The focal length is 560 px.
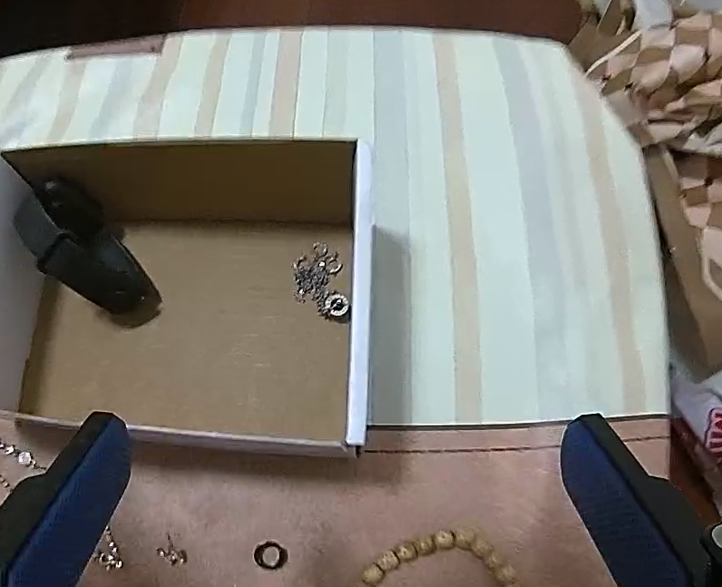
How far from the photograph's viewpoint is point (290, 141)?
215mm

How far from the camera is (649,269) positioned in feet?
0.89

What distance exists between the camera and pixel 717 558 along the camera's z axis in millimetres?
63

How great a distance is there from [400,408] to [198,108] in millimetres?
202

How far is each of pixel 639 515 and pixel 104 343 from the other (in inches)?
9.64

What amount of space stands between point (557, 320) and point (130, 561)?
0.754ft

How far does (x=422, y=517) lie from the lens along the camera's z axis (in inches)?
9.00

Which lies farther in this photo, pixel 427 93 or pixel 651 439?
pixel 427 93

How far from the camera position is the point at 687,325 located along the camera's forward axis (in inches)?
21.30

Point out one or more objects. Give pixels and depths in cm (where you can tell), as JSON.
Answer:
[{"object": "fine sparkly chain", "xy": [4, 455]}, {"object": "small dark ring", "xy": [269, 552]}, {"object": "open cardboard box", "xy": [363, 283], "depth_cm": 19.1}]

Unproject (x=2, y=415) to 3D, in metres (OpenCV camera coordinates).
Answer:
(-0.182, 0.065, 0.240)

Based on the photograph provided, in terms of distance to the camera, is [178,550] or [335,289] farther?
[335,289]

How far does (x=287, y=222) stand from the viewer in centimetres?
27.5

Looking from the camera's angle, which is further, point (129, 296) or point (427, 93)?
point (427, 93)

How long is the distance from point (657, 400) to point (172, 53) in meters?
0.35

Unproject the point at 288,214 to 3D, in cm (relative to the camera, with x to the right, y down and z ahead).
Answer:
(-3.5, -3.8, 26.8)

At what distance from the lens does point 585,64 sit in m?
0.65

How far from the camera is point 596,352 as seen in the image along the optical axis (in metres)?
0.25
